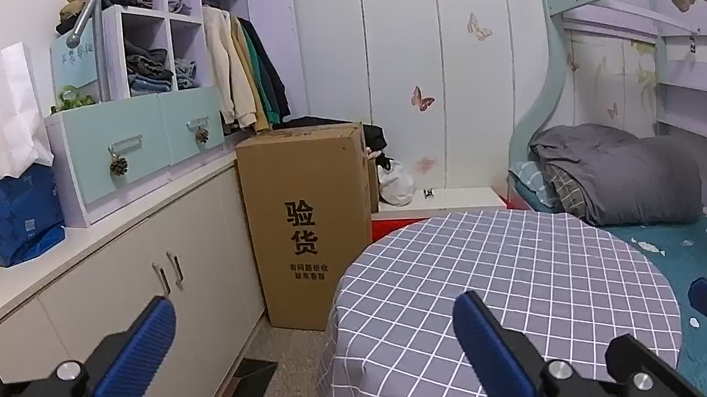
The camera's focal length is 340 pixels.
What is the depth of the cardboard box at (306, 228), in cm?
132.9
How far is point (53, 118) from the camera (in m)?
0.64
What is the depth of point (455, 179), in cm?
178.4
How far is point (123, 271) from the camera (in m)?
0.71
